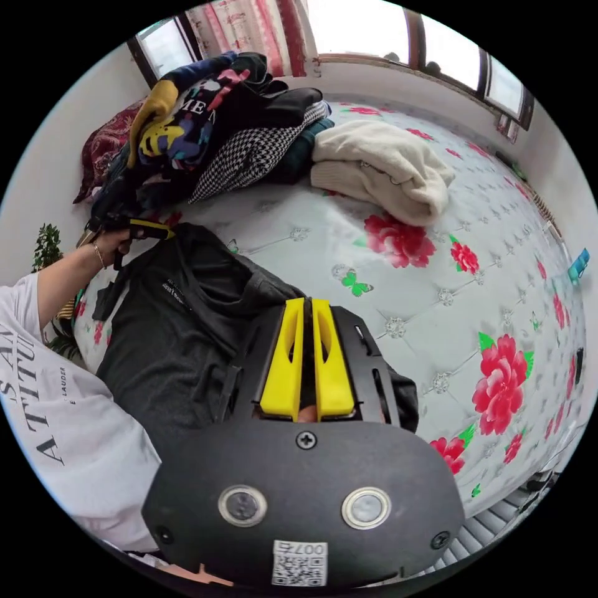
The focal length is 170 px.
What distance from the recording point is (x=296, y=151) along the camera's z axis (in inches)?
10.15

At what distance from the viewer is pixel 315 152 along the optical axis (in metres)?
0.274

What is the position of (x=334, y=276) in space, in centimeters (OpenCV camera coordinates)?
(5.4, -4.0, 25.3)

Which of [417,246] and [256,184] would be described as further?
[256,184]

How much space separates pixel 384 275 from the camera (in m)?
0.242

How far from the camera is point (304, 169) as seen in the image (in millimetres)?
302

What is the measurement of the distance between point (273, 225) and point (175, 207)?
364mm

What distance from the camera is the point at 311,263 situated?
265 mm

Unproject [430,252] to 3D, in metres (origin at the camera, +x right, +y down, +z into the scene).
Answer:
(0.231, -0.087, 0.243)

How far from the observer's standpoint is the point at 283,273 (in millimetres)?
266

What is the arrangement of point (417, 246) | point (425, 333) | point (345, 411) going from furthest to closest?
point (417, 246) → point (425, 333) → point (345, 411)

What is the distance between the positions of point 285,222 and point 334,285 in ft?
0.499

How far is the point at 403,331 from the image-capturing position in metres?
0.213

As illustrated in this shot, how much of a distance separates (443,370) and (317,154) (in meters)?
0.437

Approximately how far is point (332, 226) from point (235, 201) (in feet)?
0.769

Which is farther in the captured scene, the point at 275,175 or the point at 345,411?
the point at 275,175

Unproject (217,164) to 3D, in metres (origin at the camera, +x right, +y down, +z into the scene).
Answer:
(-0.155, -0.269, 0.254)

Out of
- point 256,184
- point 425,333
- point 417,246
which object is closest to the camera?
point 425,333

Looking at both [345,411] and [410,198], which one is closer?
[345,411]

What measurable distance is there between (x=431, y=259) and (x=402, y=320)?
0.424 feet

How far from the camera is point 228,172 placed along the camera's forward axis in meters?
0.257

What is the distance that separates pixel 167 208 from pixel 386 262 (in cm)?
61.4

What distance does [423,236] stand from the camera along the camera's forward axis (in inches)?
10.01
